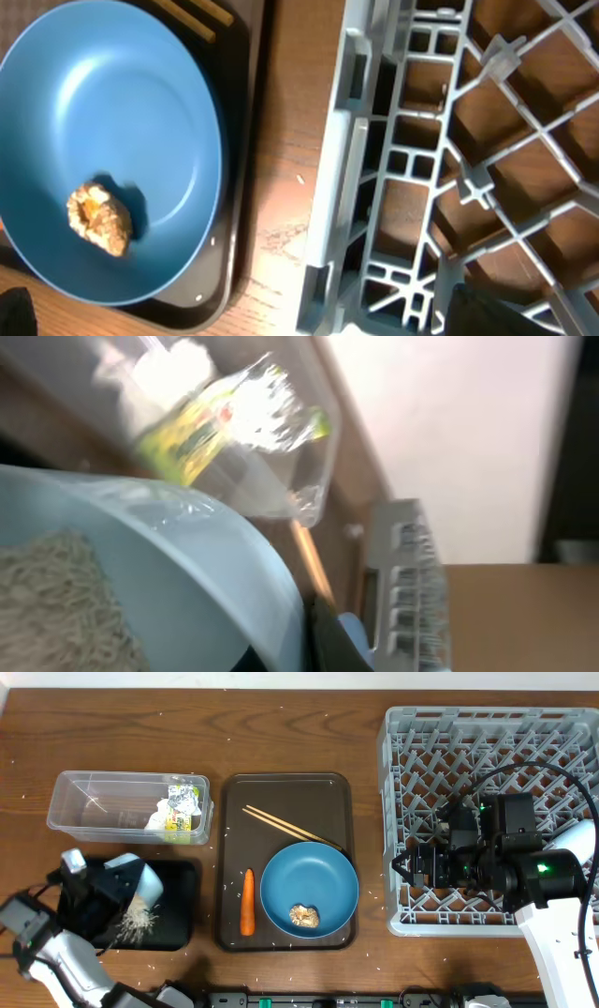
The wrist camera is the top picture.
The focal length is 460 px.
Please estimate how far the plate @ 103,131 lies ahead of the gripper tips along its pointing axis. 25.3 centimetres.
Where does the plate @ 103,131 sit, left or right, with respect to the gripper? Left.
